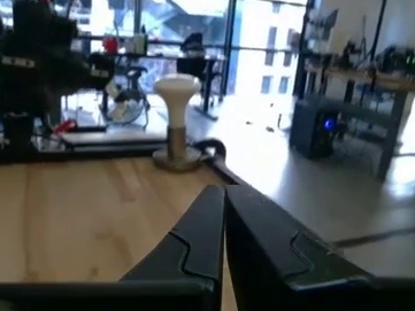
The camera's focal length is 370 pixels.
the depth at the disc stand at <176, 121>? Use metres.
0.737
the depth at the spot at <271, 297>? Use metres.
0.068
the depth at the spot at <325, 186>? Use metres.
2.972
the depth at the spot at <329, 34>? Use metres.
3.838
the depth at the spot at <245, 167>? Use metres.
3.213
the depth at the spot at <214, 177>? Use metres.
0.727
